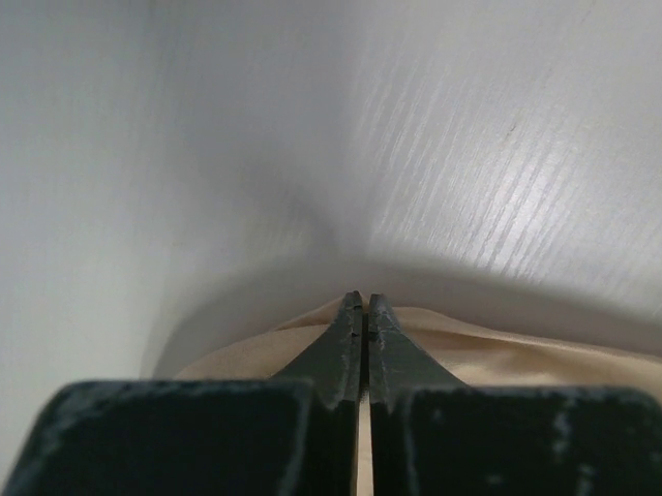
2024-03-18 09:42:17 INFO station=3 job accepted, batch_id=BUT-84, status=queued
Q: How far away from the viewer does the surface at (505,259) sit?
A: 16.1 cm.
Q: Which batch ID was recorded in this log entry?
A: BUT-84
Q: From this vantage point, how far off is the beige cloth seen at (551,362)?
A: 16.9 cm.
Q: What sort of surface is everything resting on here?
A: It's a smooth, plain, pale grey surface with a slight sheen.
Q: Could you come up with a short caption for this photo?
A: A robot gripper reaching for soft fabric
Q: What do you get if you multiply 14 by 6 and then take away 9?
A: 75
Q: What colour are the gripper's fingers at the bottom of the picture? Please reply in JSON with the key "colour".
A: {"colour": "black"}
